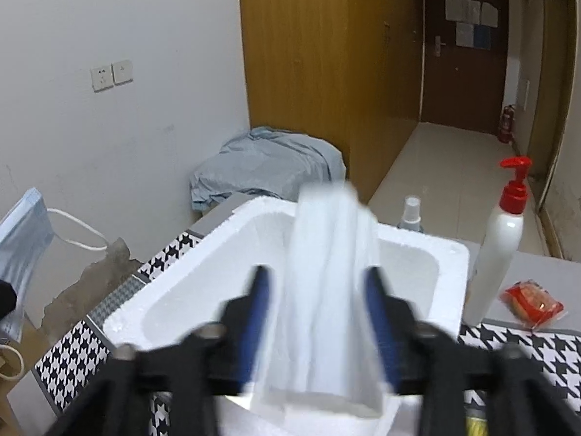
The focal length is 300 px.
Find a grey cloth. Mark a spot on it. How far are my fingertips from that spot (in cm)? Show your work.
Where the fingertips would meet: at (318, 279), depth ~ 12.9 cm
Grey cloth: at (265, 161), depth ~ 130.4 cm
Forward = object depth - fingertip depth = 130.4 - 12.9 = 117.5 cm
Right of the fingertips ~ -22.4 cm
Down from the fingertips ~ -19.5 cm
Distance = sqrt(forward**2 + right**2 + down**2) = sqrt(117.5**2 + (-22.4)**2 + (-19.5)**2) = 121.2 cm
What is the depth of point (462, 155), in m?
2.661
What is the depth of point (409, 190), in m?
2.108
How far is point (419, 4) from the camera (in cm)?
260.7
